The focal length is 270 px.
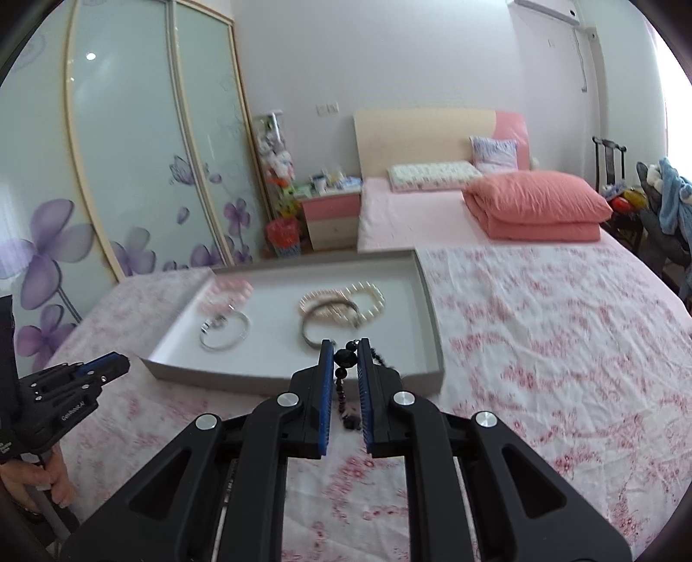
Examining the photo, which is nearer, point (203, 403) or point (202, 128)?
point (203, 403)

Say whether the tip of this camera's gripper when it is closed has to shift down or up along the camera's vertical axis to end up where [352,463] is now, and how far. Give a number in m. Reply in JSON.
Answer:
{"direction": "down", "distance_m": 0.100}

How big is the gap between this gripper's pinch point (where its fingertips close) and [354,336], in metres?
0.152

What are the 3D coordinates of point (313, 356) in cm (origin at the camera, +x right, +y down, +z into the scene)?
(-3.3, 7.7, 26.5)

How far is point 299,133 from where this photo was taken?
1.968 meters

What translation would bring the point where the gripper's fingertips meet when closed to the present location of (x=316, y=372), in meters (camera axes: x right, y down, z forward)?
(-0.012, -0.004, -0.039)

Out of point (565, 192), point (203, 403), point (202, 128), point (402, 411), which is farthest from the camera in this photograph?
point (202, 128)

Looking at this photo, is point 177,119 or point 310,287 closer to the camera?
point 310,287

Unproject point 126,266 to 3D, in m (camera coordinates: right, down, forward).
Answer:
(-0.946, -0.063, 0.861)

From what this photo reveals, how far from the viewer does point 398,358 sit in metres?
0.245

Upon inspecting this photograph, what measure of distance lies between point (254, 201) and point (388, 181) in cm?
110.3

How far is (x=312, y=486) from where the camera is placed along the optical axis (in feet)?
0.498

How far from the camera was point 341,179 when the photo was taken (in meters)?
2.011

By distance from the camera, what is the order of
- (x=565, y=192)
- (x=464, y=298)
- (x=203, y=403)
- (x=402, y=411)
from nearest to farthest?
(x=402, y=411) → (x=203, y=403) → (x=464, y=298) → (x=565, y=192)

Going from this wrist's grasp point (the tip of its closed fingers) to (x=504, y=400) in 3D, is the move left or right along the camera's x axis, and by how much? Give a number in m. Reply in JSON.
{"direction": "right", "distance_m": 0.134}

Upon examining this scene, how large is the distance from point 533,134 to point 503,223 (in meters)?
1.634

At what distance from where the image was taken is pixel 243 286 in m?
0.387

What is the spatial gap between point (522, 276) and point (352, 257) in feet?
0.807

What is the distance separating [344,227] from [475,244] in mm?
1171

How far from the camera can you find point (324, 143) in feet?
6.581

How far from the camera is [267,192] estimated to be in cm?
231.0

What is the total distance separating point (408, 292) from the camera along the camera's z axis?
327 mm

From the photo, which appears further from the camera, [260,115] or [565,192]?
[260,115]

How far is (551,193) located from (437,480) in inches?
50.00

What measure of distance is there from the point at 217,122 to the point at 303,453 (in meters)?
2.039

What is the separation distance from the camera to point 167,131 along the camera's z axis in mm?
1048

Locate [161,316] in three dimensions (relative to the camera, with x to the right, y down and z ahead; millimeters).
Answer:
(-308, 60, 369)
